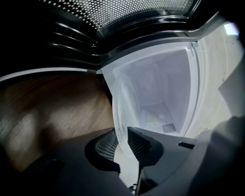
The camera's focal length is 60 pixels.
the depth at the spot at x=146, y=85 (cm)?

The depth is 36.9 centimetres.

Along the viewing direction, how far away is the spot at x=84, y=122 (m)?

That's 0.093 metres.

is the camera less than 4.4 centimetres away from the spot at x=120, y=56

No

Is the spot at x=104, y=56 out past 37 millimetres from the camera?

Yes

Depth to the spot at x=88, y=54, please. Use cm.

6.1 centimetres.

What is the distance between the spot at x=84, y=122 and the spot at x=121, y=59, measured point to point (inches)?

Roughly 5.7 inches in a straight line.

